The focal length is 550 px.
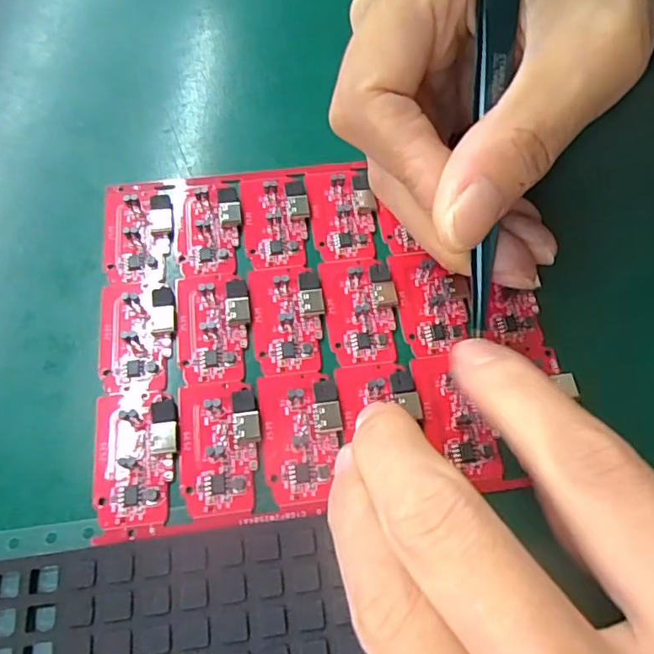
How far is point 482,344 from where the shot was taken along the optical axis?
13.9 cm

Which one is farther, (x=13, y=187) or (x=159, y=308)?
(x=13, y=187)

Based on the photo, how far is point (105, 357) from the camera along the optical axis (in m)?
0.160

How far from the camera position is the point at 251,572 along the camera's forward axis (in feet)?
0.441

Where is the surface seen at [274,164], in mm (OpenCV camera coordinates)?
(-19, -57, 195)

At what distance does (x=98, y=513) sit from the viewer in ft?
0.463

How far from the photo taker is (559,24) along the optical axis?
5.26 inches

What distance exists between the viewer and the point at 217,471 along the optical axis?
0.146 meters

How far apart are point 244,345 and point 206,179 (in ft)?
0.211

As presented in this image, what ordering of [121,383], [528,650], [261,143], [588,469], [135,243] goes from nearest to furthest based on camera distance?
[528,650]
[588,469]
[121,383]
[135,243]
[261,143]

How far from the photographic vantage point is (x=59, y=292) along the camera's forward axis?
6.71 inches

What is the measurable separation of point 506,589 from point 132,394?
0.364 feet

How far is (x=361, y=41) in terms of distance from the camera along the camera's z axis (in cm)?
13.2

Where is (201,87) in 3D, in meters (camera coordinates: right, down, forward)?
(-0.048, -0.091, 0.210)

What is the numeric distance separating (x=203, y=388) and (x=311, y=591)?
0.061 metres

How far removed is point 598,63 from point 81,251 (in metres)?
0.154

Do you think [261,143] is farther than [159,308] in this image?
Yes

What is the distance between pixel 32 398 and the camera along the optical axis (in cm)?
15.5

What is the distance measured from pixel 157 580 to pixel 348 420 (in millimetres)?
62

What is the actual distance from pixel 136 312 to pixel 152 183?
0.163 feet

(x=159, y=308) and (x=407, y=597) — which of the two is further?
(x=159, y=308)

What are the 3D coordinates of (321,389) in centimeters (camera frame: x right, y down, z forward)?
(-0.2, 1.8, 15.5)

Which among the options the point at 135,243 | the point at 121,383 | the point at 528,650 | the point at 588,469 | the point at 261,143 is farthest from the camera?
the point at 261,143
